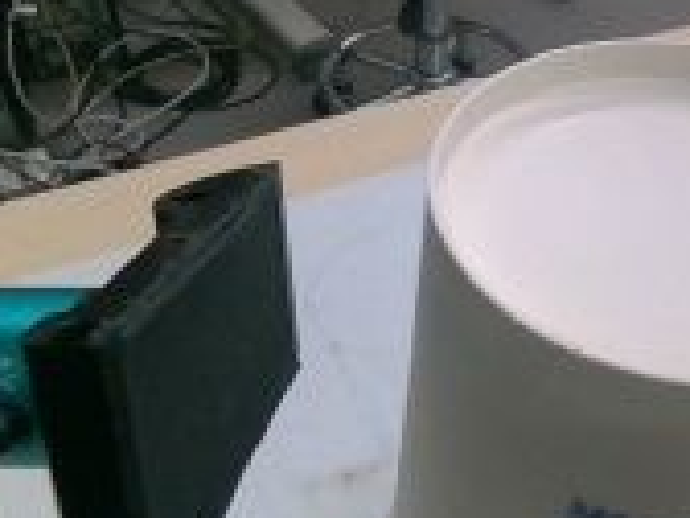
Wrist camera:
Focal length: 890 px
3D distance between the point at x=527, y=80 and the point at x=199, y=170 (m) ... 0.31
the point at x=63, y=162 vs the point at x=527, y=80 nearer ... point at x=527, y=80
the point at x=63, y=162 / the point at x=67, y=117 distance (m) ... 0.13
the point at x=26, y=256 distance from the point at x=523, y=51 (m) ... 1.31
